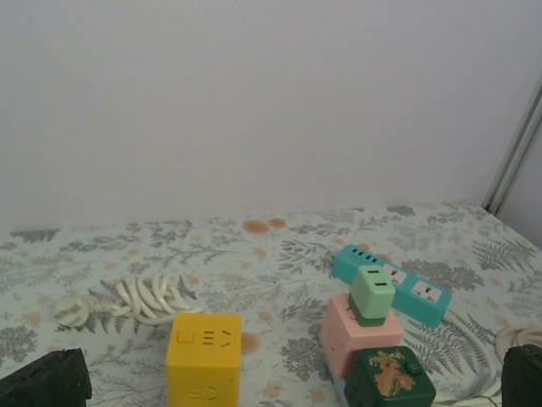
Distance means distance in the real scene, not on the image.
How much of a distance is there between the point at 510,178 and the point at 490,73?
0.244 meters

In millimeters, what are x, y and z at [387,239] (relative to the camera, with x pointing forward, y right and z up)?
(732, 195, -60)

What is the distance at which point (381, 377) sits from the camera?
36.7 cm

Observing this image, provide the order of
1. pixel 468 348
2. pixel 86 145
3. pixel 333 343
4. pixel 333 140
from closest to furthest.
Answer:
pixel 333 343
pixel 468 348
pixel 86 145
pixel 333 140

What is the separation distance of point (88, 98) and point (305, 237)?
36.3 centimetres

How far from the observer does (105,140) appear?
582 millimetres

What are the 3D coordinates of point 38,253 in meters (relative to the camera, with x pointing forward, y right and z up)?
(0.568, -0.295, -0.064)

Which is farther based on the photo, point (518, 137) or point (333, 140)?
point (518, 137)

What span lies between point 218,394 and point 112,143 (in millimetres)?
365

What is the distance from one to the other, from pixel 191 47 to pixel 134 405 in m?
0.410

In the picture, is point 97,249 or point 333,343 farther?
point 97,249

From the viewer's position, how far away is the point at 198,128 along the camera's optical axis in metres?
0.619

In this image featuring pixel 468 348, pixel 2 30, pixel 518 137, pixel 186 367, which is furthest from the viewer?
pixel 518 137

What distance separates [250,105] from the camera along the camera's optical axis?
628 millimetres

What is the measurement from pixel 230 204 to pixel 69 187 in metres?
0.233

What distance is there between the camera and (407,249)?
71.5 cm

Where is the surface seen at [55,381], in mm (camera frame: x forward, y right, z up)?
(84, -41, -34)

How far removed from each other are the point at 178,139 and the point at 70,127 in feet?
0.448

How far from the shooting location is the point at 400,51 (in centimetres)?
66.9

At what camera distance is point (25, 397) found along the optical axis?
0.247 feet

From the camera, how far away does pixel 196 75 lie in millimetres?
580

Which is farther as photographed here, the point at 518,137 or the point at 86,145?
the point at 518,137

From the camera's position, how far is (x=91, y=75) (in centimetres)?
53.5
